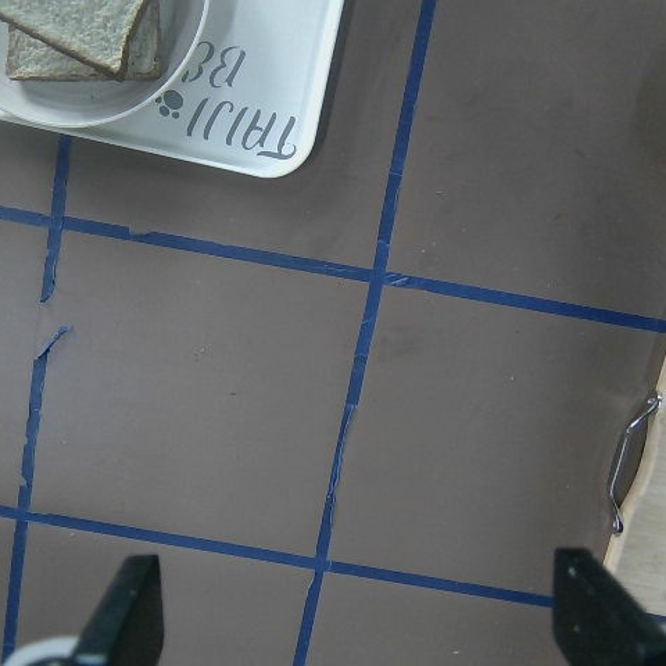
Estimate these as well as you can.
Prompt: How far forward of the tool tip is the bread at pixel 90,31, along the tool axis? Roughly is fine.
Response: 29 centimeters

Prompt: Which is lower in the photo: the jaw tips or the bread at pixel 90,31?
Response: the jaw tips

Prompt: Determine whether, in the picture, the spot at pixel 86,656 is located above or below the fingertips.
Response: below

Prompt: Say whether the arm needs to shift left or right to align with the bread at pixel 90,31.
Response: left

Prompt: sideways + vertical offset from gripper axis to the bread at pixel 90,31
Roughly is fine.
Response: left 15 centimeters; up 23 centimeters

